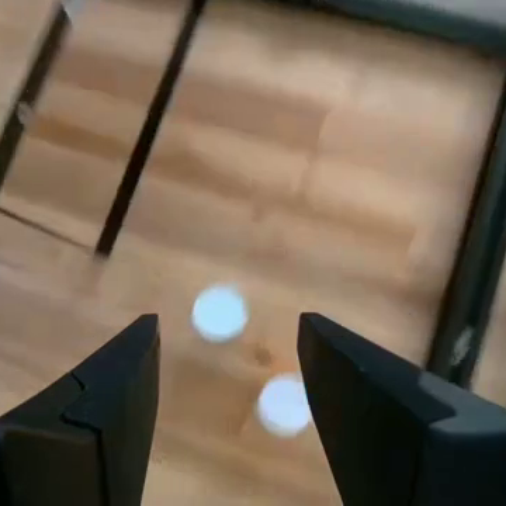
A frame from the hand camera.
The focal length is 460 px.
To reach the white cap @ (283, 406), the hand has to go right.
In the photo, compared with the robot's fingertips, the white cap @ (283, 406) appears lower.
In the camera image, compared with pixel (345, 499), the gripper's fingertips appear higher.
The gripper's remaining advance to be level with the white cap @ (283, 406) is 12.9 centimetres.
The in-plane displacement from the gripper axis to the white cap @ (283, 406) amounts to 4.3 centimetres right and 12.8 centimetres down.
